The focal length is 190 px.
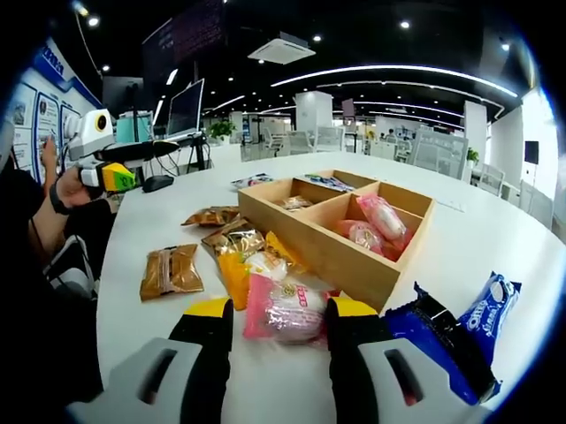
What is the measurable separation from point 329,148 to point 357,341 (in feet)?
9.49

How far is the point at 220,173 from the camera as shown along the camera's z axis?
54.7 cm

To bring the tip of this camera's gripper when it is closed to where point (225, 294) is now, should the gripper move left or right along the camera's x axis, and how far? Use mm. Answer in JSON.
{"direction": "left", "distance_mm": 57}

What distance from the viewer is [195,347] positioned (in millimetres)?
56

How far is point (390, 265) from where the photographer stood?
0.10 metres

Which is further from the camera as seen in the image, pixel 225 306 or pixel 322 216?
pixel 322 216

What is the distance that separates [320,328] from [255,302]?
46mm

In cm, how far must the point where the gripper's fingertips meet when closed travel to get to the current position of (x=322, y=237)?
4.5

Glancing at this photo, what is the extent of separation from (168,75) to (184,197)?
4522 millimetres

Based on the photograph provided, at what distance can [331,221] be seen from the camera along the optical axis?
0.20 metres

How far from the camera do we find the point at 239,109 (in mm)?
4985

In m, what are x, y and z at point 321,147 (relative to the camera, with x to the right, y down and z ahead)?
(0.631, -1.058, 2.699)

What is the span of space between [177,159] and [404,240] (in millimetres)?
1700

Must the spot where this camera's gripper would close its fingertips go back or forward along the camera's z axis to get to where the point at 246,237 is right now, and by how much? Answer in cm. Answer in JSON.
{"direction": "forward", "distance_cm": 5.7}

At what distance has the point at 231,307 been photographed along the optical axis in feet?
0.33

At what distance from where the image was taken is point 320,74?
3.56 m

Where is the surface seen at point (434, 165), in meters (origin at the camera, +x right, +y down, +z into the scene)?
(0.999, -0.323, 0.868)

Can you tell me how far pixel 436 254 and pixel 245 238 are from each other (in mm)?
225

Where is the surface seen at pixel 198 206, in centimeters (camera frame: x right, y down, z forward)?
(-14.8, -1.6, 31.4)

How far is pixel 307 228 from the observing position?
5.81 inches

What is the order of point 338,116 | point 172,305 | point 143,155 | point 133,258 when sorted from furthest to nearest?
point 338,116 > point 143,155 > point 133,258 > point 172,305

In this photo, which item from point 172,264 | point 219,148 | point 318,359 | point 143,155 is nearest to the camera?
point 318,359

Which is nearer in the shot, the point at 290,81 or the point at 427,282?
the point at 427,282

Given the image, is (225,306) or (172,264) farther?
(172,264)

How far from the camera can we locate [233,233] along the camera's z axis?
0.630 ft

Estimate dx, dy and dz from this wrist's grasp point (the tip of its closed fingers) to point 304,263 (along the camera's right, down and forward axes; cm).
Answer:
(0.9, -1.4, 2.8)

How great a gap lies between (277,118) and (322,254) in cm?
572.6
